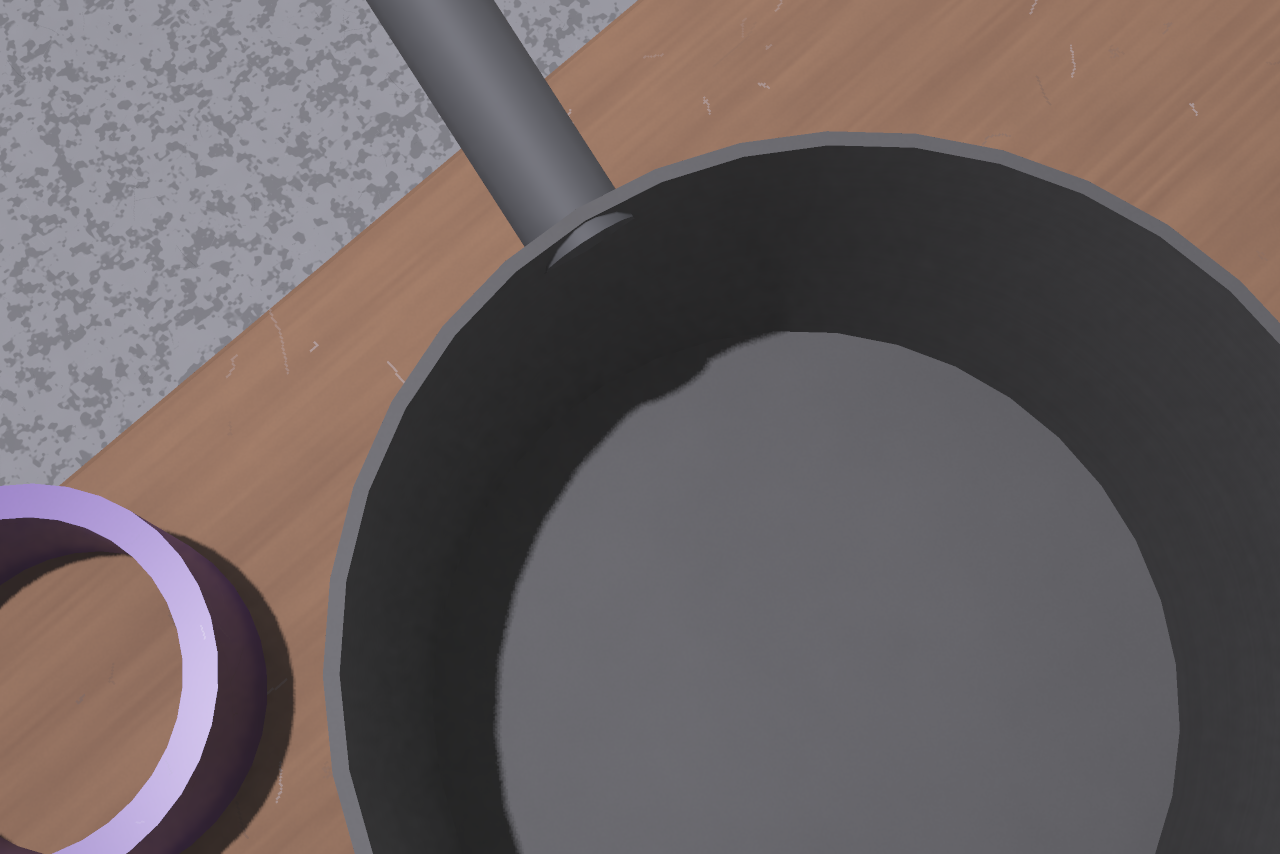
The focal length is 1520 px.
[INFO] proximity winner the spot at pixel (x=1033, y=367) vs the spot at pixel (x=207, y=243): the spot at pixel (x=1033, y=367)
[INFO] nearer of the spot at pixel (x=919, y=709) and the spot at pixel (x=71, y=6): the spot at pixel (x=919, y=709)
[INFO] less depth (the spot at pixel (x=836, y=542) vs the spot at pixel (x=1109, y=277)): the spot at pixel (x=1109, y=277)
[INFO] the spot at pixel (x=442, y=829) z distance from camera: 35.1 cm
[INFO] estimated 3D distance, the spot at pixel (x=71, y=6) to the spot at pixel (x=207, y=243): 23.3 cm
